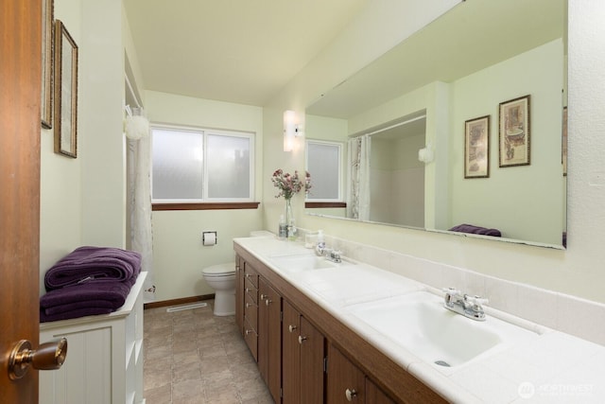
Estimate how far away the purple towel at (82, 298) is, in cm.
108.4
